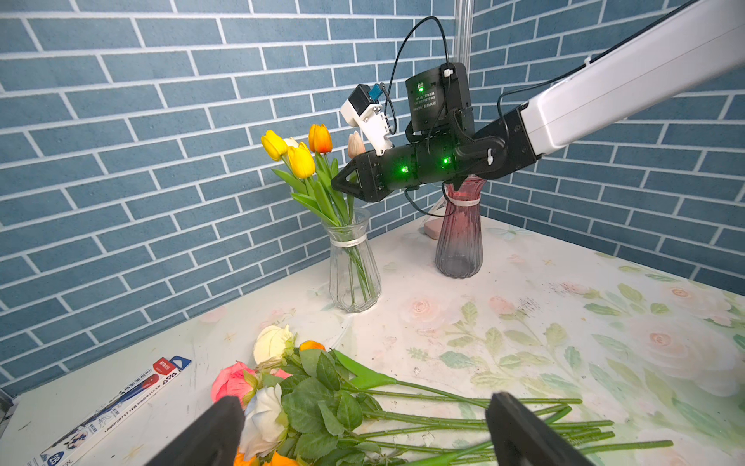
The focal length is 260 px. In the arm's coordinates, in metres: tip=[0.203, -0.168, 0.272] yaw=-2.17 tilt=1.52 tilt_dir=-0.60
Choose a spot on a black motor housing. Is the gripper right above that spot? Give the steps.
Black motor housing: at (437, 98)
Where the gripper would land: below the picture
Offset right in the picture ≈ 0.096 m
Offset up in the picture ≈ 0.298 m
Picture right, in the arm's axes = (cos(yaw), sin(yaw)) = (cos(-2.17), sin(-2.17)) = (-0.564, -0.826)
Picture up, in the arm's axes = (-sin(yaw), cos(yaw)) = (0.826, -0.564)
Move = offset right × picture right + offset up × picture up = 0.096 × (-0.564, -0.826) + 0.298 × (0.826, -0.564) = (0.192, -0.247) m
Goal = tip + move = (0.203, -0.168) + (0.192, -0.247) = (0.395, -0.415) m
Length of the move = √(0.192² + (-0.247)²) = 0.313 m
Lined up (within 0.02 m)? 0.313 ≥ 0.02, so no
